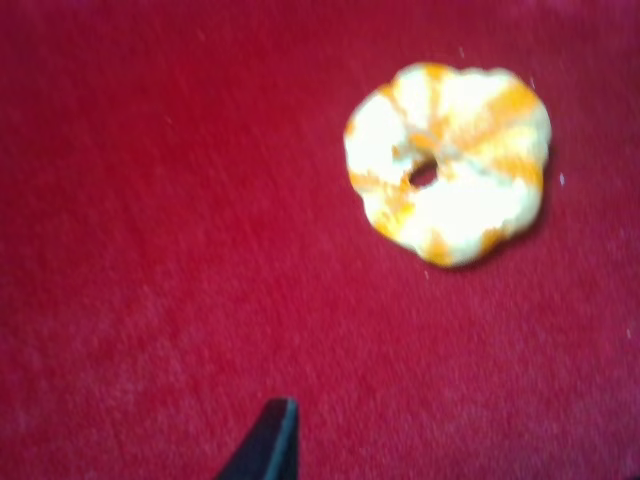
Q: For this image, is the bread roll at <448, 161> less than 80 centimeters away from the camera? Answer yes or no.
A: Yes
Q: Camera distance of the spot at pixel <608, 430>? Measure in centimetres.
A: I'd estimate 31.2 centimeters.
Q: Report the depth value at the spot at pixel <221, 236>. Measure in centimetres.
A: The camera is 33.9 centimeters from the spot at pixel <221, 236>.
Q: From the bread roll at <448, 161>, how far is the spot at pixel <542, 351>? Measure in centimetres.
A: Just about 11.2 centimeters.
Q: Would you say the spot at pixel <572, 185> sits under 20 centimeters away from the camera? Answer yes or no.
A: No
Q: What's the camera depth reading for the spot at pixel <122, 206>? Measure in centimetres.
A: Roughly 34.3 centimeters from the viewpoint.
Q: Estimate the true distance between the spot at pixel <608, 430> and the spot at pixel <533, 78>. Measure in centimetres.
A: Roughly 20.0 centimeters in a straight line.
